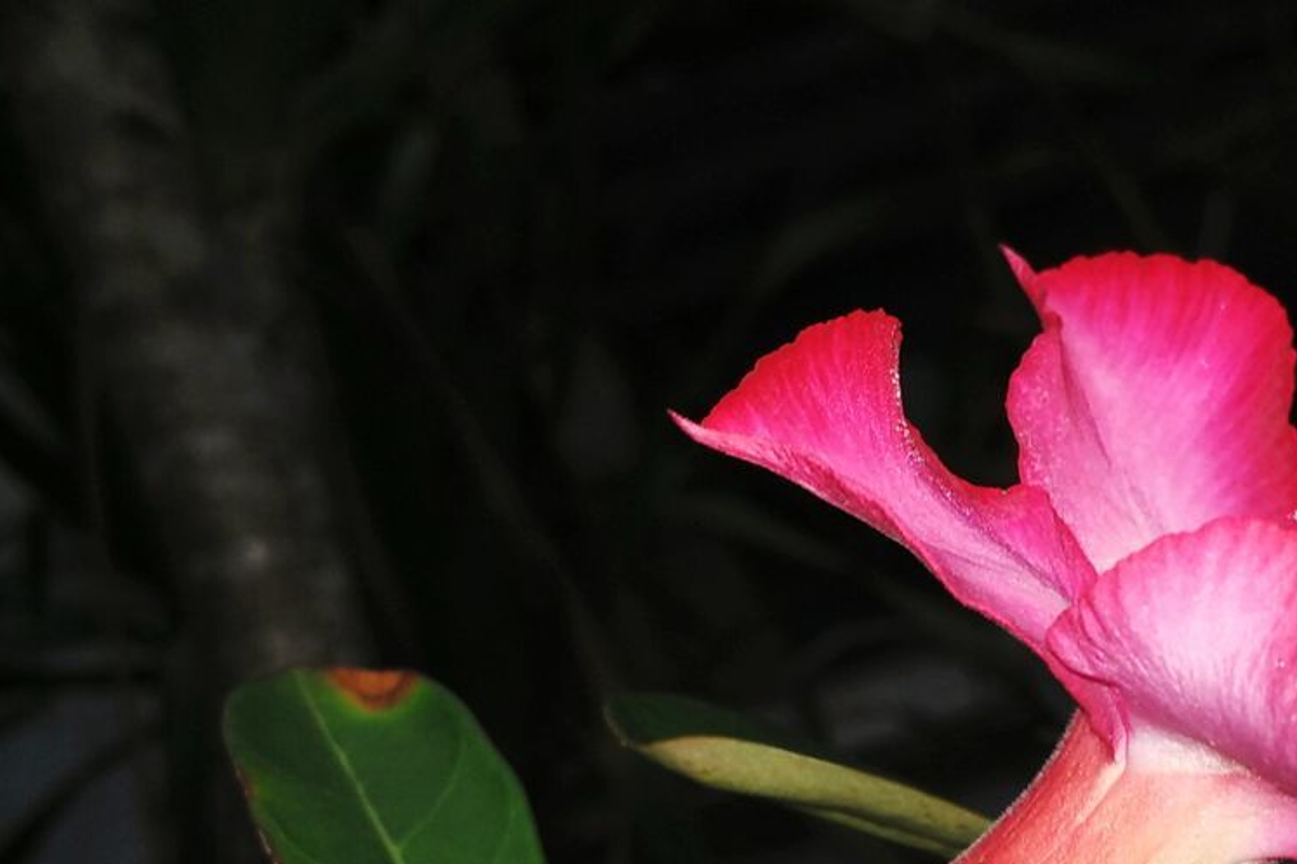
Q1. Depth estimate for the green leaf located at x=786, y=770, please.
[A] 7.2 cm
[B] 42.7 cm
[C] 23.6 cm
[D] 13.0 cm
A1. D

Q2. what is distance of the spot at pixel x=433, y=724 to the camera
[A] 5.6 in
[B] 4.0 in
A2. A

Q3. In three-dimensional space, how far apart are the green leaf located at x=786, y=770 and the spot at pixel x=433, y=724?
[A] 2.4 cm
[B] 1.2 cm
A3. A

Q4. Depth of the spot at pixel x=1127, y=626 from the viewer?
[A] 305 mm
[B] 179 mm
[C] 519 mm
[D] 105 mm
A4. D

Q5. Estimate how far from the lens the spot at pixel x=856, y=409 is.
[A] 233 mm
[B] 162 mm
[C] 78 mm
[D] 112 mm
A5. D

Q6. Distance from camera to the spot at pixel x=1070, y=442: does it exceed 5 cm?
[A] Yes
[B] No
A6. A

